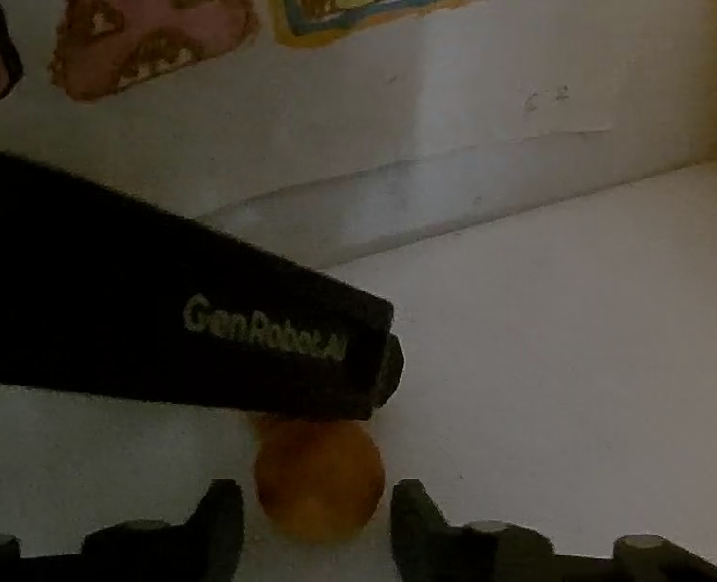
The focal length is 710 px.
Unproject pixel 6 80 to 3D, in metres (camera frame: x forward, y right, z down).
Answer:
(0.144, -0.080, -0.050)

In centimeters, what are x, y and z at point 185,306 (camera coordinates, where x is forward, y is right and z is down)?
(7.3, -1.8, 0.2)

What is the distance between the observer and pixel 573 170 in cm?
26.3

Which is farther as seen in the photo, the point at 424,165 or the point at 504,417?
the point at 424,165

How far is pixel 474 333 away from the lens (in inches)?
8.55

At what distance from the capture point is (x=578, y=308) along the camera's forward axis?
0.225 meters

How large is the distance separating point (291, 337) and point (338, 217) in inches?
5.57

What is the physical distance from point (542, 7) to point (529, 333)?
0.102 metres

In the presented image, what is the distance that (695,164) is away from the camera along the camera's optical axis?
0.289 metres

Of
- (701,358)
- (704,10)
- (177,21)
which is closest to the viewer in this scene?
(177,21)

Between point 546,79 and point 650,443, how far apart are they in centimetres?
12.1

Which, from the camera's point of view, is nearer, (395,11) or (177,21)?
(177,21)

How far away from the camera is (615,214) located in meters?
0.262

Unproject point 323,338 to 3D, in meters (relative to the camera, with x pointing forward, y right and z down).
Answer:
(0.095, -0.005, 0.006)

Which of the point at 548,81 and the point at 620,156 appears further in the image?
the point at 620,156

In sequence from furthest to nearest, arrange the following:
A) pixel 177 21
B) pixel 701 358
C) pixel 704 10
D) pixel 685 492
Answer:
pixel 704 10 → pixel 701 358 → pixel 685 492 → pixel 177 21

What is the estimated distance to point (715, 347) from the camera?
0.699ft

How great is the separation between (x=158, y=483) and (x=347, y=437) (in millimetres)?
54

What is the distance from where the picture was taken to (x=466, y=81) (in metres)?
0.210

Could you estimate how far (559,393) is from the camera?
20.1cm

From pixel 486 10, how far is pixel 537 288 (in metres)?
0.092

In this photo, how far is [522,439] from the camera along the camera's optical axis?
0.620 feet

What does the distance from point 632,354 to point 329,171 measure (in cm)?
11.0
